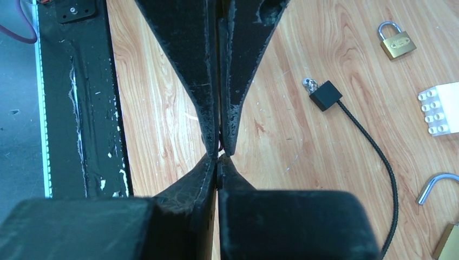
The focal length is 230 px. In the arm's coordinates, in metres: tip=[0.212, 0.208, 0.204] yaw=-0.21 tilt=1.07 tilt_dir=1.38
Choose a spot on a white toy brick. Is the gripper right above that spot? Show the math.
White toy brick: pixel (441, 108)
Spot straight below the gripper: (229, 167)
Gap right in the image ≈ 0.276 m
Gap up in the image ≈ 0.071 m
Image right, in the arm's axes = (cos(yaw), sin(yaw)) = (cos(-0.21), sin(-0.21)) = (0.978, -0.208)
Image up, in the arm's axes = (-sin(yaw), cos(yaw)) = (0.208, 0.978)
Move = gap right · image right + gap up · image up = 0.276 · (0.978, -0.208) + 0.071 · (0.208, 0.978) = (0.285, 0.012) m
Goal = tip + move = (0.212, 0.208) + (0.285, 0.012) = (0.497, 0.220) m
Distance to move = √(0.285² + 0.012²) = 0.285 m
Lined up (within 0.02 m)? 0.285 ≥ 0.02, so no
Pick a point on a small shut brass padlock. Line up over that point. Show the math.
Small shut brass padlock: pixel (398, 43)
Spot straight below the gripper: (229, 167)
Gap right in the image ≈ 0.249 m
Gap up in the image ≈ 0.175 m
Image right, in the arm's axes = (cos(yaw), sin(yaw)) = (cos(-0.21), sin(-0.21)) = (0.978, -0.208)
Image up, in the arm's axes = (-sin(yaw), cos(yaw)) = (0.208, 0.978)
Move = gap right · image right + gap up · image up = 0.249 · (0.978, -0.208) + 0.175 · (0.208, 0.978) = (0.280, 0.119) m
Goal = tip + move = (0.212, 0.208) + (0.280, 0.119) = (0.492, 0.327) m
Distance to move = √(0.280² + 0.119²) = 0.304 m
Lined up before moving (within 0.02 m)? 0.304 ≥ 0.02, so no
